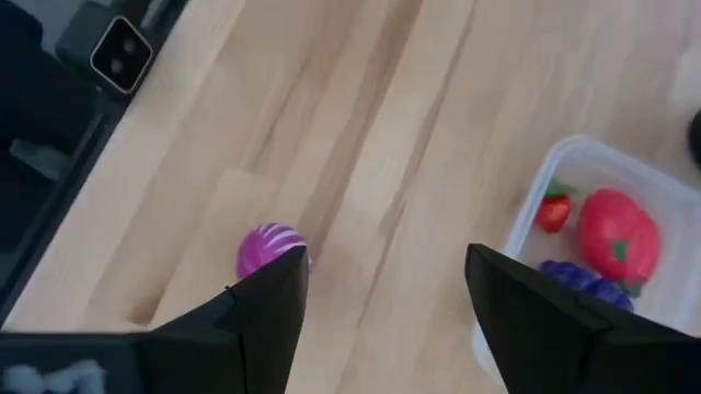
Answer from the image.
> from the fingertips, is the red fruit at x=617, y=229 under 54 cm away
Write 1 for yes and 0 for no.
1
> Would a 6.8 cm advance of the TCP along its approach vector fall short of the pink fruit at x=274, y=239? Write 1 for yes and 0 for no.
1
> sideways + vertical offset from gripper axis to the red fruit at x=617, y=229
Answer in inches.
right: 6.9 in, then down: 2.0 in
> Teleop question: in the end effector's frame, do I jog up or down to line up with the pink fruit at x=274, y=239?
down
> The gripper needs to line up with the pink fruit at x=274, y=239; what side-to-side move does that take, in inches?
left: 2.3 in
